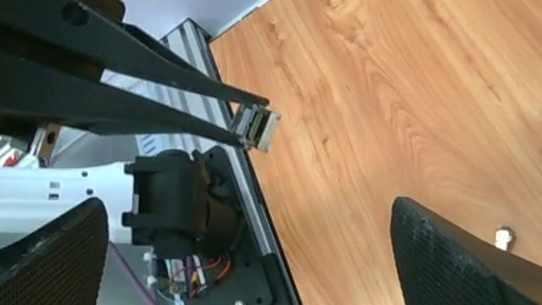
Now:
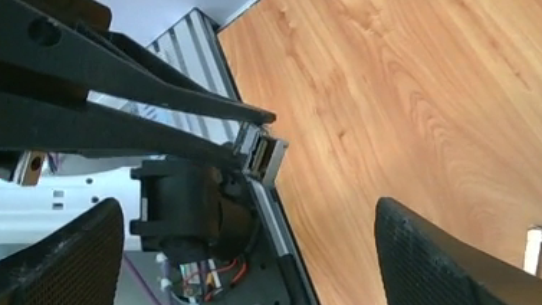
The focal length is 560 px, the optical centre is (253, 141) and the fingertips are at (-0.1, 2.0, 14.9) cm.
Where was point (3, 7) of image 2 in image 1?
out of view
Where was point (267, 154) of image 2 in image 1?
[262, 124]
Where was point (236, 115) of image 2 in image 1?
[234, 97]
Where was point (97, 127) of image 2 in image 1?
[114, 100]
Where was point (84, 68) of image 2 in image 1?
[106, 47]
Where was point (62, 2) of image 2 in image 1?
out of view
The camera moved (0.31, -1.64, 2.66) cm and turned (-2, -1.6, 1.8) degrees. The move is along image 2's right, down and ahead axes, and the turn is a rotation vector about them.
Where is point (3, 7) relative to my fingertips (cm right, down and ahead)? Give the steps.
In image 1: out of view, so can't triangulate
Depth ≈ 15.1 cm
Right of the camera = (x − centre x) × depth / focal length = (3 − 253) × 15.1 / 560 = -6.7 cm
Down from the camera = (y − centre y) × depth / focal length = (7 − 141) × 15.1 / 560 = -3.6 cm
From the fingertips = (right, down, depth) − fingertips = (-6.7, -3.6, 15.1) − (-0.1, 2.0, 14.9) = (-6.6, -5.6, 0.2) cm
Between the fingers? no
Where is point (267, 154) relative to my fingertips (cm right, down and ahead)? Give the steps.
In image 1: (262, 124)
Lens distortion: small
Without the rotation = (262, 124) rotated by (2, 1.6, -1.8) degrees = (277, 104)
Parallax in y = 104 − 154 = -50 px
Pixels from centre = 104 − 141 = -37 px
Depth = (focal length × move down − pixels from centre × move ahead) / parallax = (560 × (-1.64) − (-37) × 2.66) / (-50) = (-918.4 − (-98.42)) / (-50) = -819.98 / (-50) = 16.4 cm
Right of the camera = (x − centre x) × depth / focal length = (267 − 253) × 16.4 / 560 = 0.4 cm
Down from the camera = (y − centre y) × depth / focal length = (154 − 141) × 16.4 / 560 = 0.4 cm
From the fingertips = (right, down, depth) − fingertips = (0.4, 0.4, 16.4) − (-0.1, 2.0, 14.9) = (0.5, -1.6, 1.5) cm
Between the fingers? no
